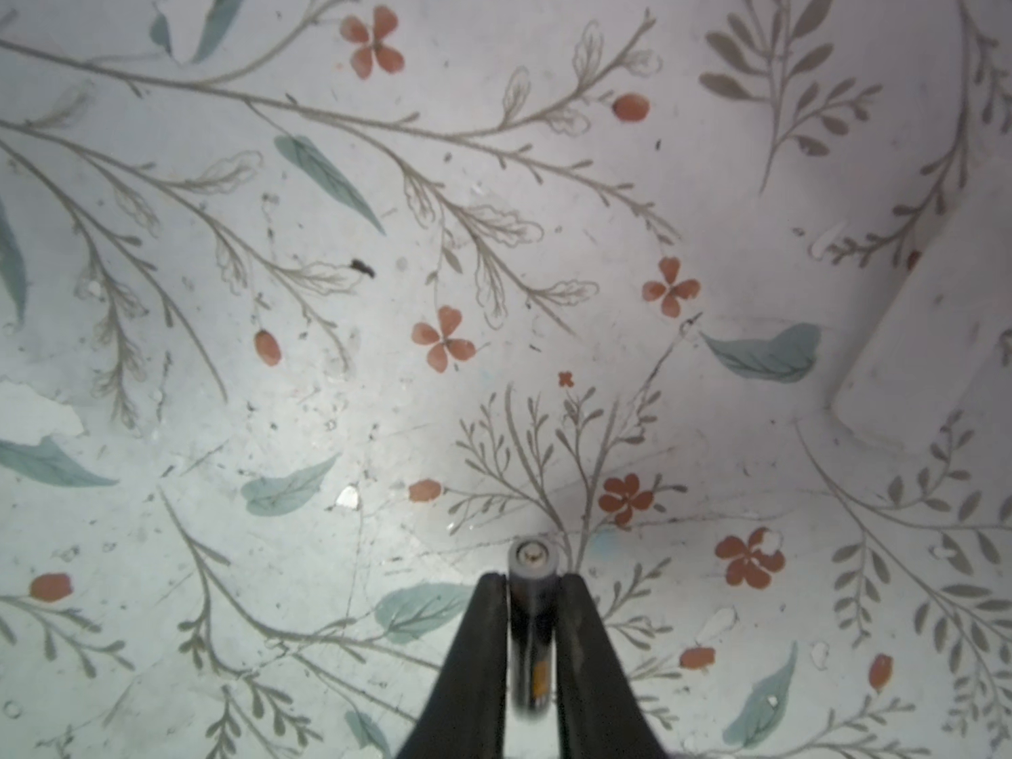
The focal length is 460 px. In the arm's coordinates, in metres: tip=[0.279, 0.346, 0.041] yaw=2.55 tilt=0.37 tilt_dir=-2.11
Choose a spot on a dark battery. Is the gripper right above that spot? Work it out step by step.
Dark battery: pixel (531, 632)
Spot straight below the gripper: (526, 601)
Error right in the image ≈ 0.001 m
Error up in the image ≈ -0.002 m
Image right, in the arm's axes = (cos(yaw), sin(yaw)) = (cos(2.55), sin(2.55)) = (-0.830, 0.558)
Image up, in the arm's axes = (-sin(yaw), cos(yaw)) = (-0.558, -0.830)
Move = error right * image right + error up * image up = 0.001 * (-0.830, 0.558) + (-0.002) * (-0.558, -0.830) = (0.000, 0.002) m
New position = tip + move = (0.279, 0.346) + (0.000, 0.002) = (0.279, 0.348) m
Length of the move = sqrt(0.000^2 + 0.002^2) = 0.002 m
Lined up (within 0.02 m)? 0.002 < 0.02, so yes
